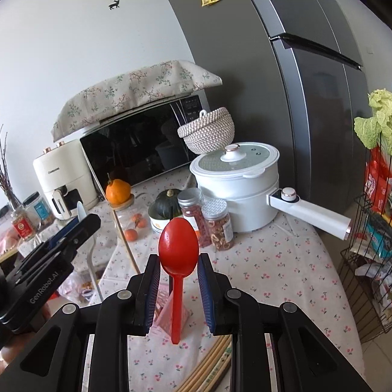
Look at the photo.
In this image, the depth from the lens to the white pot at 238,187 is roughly 38.9 cm.
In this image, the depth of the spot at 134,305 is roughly 6.9 cm.
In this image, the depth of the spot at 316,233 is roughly 39.4 cm.
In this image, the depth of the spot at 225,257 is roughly 42.0 cm.
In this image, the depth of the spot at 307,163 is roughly 51.6 cm.
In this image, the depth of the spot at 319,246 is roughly 35.7 cm.
